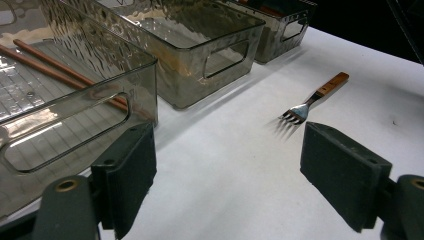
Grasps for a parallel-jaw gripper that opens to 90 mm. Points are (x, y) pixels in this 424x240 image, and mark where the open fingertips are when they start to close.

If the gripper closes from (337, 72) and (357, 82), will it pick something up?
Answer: No

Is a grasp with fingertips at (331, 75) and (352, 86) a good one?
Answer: No

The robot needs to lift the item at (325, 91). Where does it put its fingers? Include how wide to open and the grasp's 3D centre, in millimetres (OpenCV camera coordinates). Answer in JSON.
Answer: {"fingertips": [[311, 88], [334, 101]], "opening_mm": 36, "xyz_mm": [160, -37, 312]}

